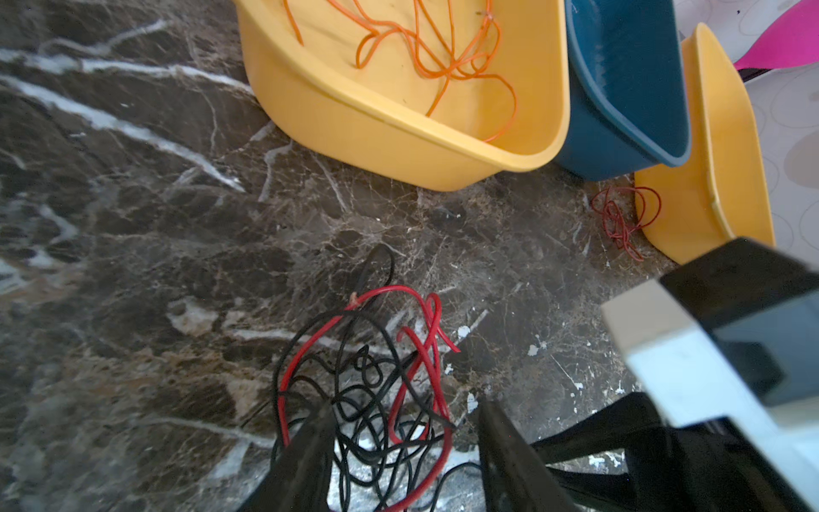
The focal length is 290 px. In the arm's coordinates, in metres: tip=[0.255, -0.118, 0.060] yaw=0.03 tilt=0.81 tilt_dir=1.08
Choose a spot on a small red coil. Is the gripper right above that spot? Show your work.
Small red coil: pixel (621, 216)
Going straight down, the gripper lands at: (351, 389)
Gap right in the picture ≈ 0.274 m
Gap up in the picture ≈ 0.125 m
Picture right, in the arm's axes = (cos(yaw), sin(yaw)) = (cos(0.03), sin(0.03)) = (1.000, 0.030)
Picture up, in the arm's axes = (-sin(yaw), cos(yaw)) = (-0.030, 1.000)
Move = gap right × picture right + gap up × picture up = 0.274 × (1.000, 0.030) + 0.125 × (-0.030, 1.000) = (0.270, 0.133) m
Target = tip + move = (0.255, -0.118) + (0.270, 0.133) = (0.525, 0.015) m
Length of the move = √(0.270² + 0.133²) = 0.301 m
Lined up (within 0.02 m)? 0.301 ≥ 0.02, so no
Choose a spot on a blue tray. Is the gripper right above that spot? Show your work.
Blue tray: pixel (594, 142)
Going straight down, the gripper lands at: (351, 389)
Gap right in the picture ≈ 0.161 m
Gap up in the picture ≈ 0.147 m
Picture right, in the arm's axes = (cos(yaw), sin(yaw)) = (cos(0.03), sin(0.03)) = (1.000, 0.030)
Picture up, in the arm's axes = (-sin(yaw), cos(yaw)) = (-0.030, 1.000)
Move = gap right × picture right + gap up × picture up = 0.161 × (1.000, 0.030) + 0.147 × (-0.030, 1.000) = (0.157, 0.152) m
Target = tip + move = (0.255, -0.118) + (0.157, 0.152) = (0.412, 0.034) m
Length of the move = √(0.157² + 0.152²) = 0.219 m
Lined up (within 0.02 m)? 0.219 ≥ 0.02, so no
